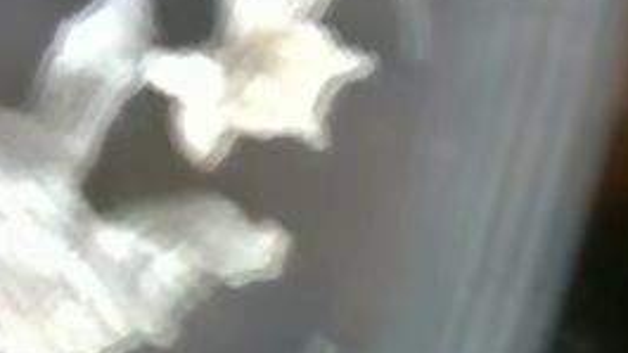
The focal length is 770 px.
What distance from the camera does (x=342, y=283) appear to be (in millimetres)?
235

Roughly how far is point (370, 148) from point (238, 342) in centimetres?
7.1

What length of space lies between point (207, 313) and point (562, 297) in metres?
0.111

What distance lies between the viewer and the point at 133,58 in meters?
0.217

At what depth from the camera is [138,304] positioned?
19.0 cm

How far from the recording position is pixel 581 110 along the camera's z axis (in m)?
0.251

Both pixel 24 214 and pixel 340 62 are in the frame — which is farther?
pixel 340 62

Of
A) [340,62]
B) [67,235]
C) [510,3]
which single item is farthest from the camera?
[510,3]

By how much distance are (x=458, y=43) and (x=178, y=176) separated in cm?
9.6

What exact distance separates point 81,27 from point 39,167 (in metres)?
0.049

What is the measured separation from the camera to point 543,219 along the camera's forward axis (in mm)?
242

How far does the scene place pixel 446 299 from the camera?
236mm

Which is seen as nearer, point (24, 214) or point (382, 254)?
point (24, 214)

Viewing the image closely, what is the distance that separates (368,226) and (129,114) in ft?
0.250

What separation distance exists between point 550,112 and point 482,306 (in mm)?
69

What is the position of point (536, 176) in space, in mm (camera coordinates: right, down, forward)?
(73, 0, 244)

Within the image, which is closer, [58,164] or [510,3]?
[58,164]

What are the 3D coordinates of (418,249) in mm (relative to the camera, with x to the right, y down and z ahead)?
(33, 23, 238)

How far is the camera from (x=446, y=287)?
9.31 inches

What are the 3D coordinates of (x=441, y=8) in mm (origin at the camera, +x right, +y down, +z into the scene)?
(42, -53, 249)

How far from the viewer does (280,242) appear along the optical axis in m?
0.216

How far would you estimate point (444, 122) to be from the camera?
24.4cm

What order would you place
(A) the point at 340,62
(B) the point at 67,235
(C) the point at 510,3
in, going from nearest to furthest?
(B) the point at 67,235 < (A) the point at 340,62 < (C) the point at 510,3
